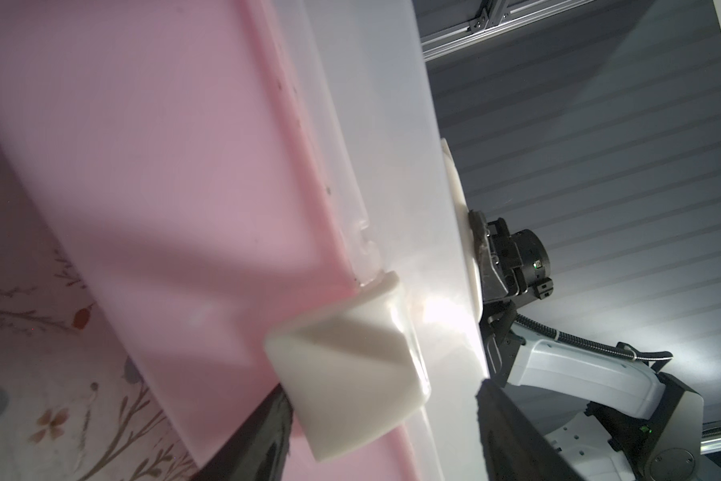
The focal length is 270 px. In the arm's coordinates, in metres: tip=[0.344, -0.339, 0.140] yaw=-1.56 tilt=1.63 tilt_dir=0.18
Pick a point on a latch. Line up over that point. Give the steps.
Latch: at (350, 366)
Going straight down, the gripper lands at: (383, 397)
Error right in the image ≈ -0.017 m
Error up in the image ≈ -0.003 m
Image right, in the arm's axes = (cos(yaw), sin(yaw)) = (cos(-1.56), sin(-1.56)) = (0.011, -1.000)
Image up, in the arm's axes = (-sin(yaw), cos(yaw)) = (1.000, 0.011)
Move = error right * image right + error up * image up = -0.017 * (0.011, -1.000) + (-0.003) * (1.000, 0.011) = (-0.003, 0.017) m
Goal = tip + move = (0.344, -0.339) + (-0.003, 0.017) = (0.341, -0.322) m
Distance to move = sqrt((-0.003)^2 + 0.017^2) = 0.017 m
Lined up to begin with (within 0.02 m)? 0.017 < 0.02, so yes
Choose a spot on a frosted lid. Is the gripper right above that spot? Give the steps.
Frosted lid: at (383, 124)
Going straight down, the gripper lands at: (383, 397)
Error right in the image ≈ -0.079 m
Error up in the image ≈ 0.016 m
Image right, in the arm's axes = (cos(yaw), sin(yaw)) = (cos(-1.56), sin(-1.56)) = (0.011, -1.000)
Image up, in the arm's axes = (-sin(yaw), cos(yaw)) = (1.000, 0.011)
Move = error right * image right + error up * image up = -0.079 * (0.011, -1.000) + 0.016 * (1.000, 0.011) = (0.015, 0.079) m
Goal = tip + move = (0.344, -0.339) + (0.015, 0.079) = (0.359, -0.260) m
Distance to move = sqrt(0.015^2 + 0.079^2) = 0.080 m
Lined up (within 0.02 m)? 0.080 >= 0.02, so no
